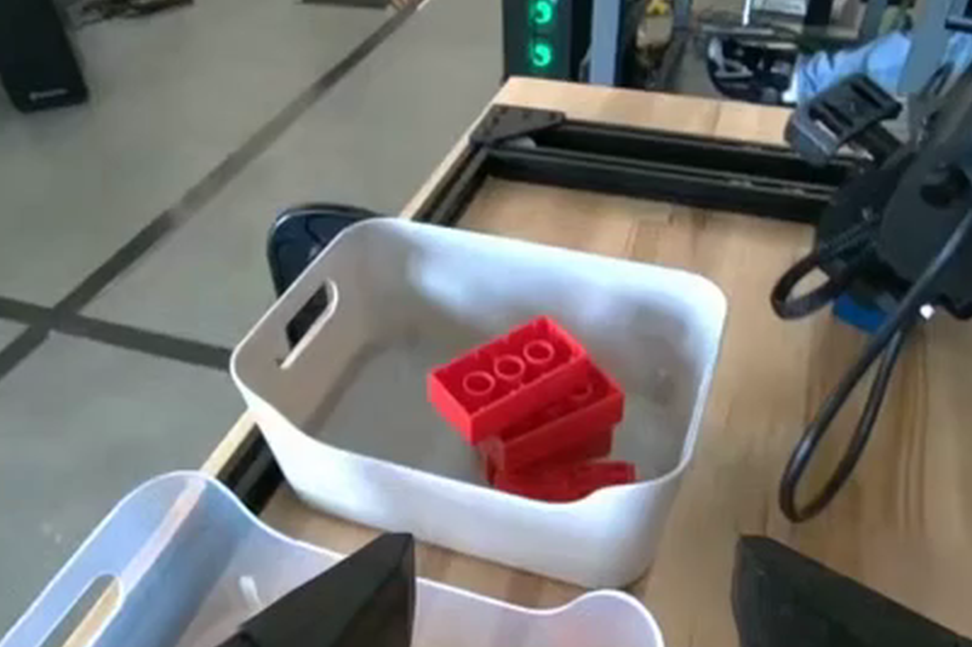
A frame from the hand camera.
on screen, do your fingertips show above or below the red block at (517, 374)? below
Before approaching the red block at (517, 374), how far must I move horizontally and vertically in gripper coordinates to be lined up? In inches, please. left by 0.4 inches and down by 1.4 inches
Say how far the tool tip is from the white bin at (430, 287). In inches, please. 13.3 inches
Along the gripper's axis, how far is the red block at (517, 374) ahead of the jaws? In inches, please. 9.2 inches
